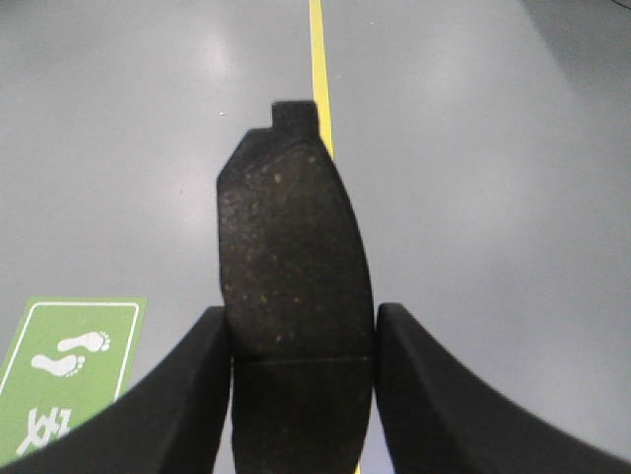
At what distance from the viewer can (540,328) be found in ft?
3.78

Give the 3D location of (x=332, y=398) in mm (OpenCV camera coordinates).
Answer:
(7, 44, 116)

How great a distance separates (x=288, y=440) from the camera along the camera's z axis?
4.56 inches

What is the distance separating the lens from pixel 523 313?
1.17 m

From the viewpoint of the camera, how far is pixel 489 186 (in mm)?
1411

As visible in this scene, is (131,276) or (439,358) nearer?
(439,358)

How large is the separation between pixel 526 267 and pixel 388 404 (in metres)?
1.27

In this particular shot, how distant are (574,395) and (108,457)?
1.35m

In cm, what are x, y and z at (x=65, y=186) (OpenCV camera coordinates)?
(-68.9, -8.4, 141.6)

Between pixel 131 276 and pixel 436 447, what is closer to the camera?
pixel 436 447

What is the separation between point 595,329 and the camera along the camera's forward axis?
4.177ft

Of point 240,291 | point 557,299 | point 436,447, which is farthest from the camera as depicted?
point 557,299

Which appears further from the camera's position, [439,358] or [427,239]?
[427,239]

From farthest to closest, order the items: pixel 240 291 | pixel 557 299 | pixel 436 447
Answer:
pixel 557 299, pixel 240 291, pixel 436 447

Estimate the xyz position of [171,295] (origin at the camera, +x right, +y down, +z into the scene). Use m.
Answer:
(-0.328, 0.198, 1.203)

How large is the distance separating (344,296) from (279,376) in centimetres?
2.4

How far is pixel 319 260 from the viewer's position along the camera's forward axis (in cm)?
11.6

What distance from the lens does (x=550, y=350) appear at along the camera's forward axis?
113.8cm

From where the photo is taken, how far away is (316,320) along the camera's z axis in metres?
0.12

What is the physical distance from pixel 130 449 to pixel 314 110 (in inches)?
3.10

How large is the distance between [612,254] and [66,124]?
5.478 ft

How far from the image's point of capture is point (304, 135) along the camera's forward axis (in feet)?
0.38
